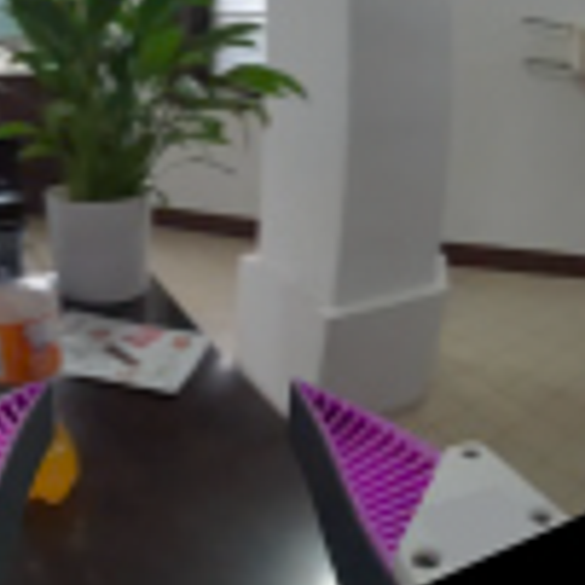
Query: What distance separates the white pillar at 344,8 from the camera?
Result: 1.15 m
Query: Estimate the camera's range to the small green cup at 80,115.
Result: no small green cup in this image
